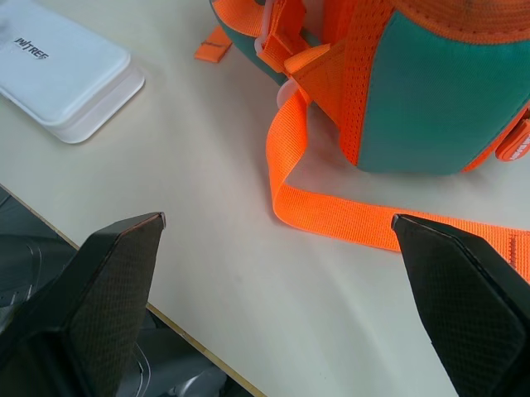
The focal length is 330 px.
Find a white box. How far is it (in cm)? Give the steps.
Pixel: (62, 70)
Edge pixels: (20, 109), (83, 27)
Span in pixels = sqrt((83 - 20)**2 + (109 - 27)**2) = 103 px
Physical span ~ 8.2 cm
Distance from the camera = focal length * physical span / span in pixels = 330 * 8.2 / 103 = 26.3 cm
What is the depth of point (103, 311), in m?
0.06
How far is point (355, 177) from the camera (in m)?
0.19
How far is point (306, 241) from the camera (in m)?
0.19
